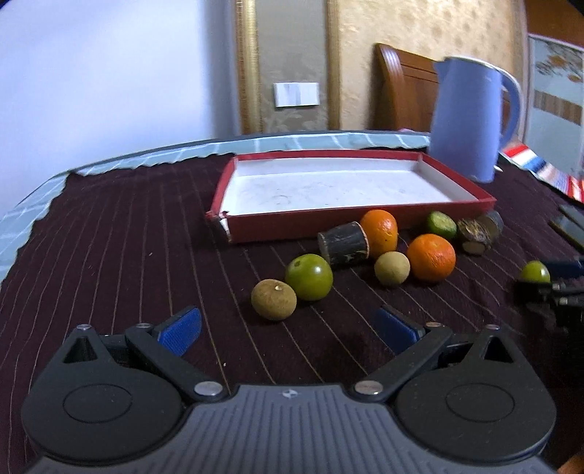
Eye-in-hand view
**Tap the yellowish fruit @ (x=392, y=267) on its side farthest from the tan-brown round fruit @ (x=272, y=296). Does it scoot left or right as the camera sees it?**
left

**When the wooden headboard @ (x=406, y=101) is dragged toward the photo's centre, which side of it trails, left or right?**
right

